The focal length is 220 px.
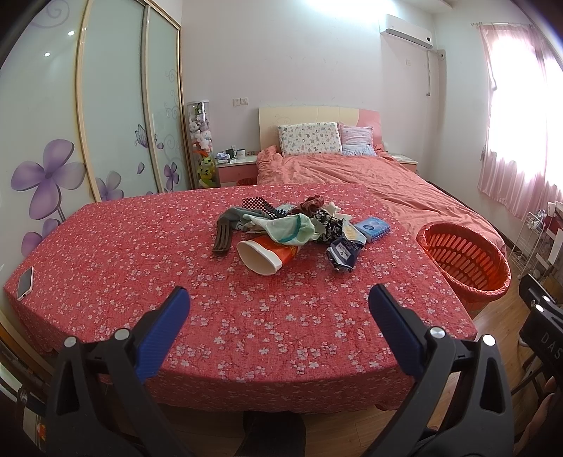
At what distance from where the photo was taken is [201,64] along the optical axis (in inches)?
67.16

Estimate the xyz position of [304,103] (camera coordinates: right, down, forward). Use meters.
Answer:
(0.270, -1.380, 2.069)

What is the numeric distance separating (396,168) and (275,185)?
1.610m

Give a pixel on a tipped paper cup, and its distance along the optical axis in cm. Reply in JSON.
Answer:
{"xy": [264, 255], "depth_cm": 29.9}

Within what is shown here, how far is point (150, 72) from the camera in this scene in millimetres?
1140

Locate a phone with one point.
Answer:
[25, 281]

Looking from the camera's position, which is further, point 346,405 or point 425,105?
point 425,105

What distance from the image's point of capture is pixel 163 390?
200 mm

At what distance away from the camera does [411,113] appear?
2139mm

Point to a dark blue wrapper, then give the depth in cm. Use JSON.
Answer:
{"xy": [343, 251], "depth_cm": 32.3}

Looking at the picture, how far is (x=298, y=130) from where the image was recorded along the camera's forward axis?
203.0cm

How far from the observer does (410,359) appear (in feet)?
0.205

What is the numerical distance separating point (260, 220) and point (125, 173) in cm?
129.5

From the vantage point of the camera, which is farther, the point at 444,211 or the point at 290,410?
the point at 444,211

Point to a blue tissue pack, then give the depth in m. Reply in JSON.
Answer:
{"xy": [373, 227], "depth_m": 0.394}

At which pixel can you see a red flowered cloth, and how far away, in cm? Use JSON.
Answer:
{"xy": [141, 253], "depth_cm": 36.5}

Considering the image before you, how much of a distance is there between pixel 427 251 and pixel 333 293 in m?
0.231

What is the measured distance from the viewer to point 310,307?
10.44 inches

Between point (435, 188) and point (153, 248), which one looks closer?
point (153, 248)

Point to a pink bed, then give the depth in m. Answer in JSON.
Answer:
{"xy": [352, 172], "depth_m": 1.635}

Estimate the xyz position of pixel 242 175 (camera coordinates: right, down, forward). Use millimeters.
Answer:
(-372, -541, 2062)

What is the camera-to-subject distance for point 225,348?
8.38 inches

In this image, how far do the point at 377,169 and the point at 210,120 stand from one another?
5.812 ft
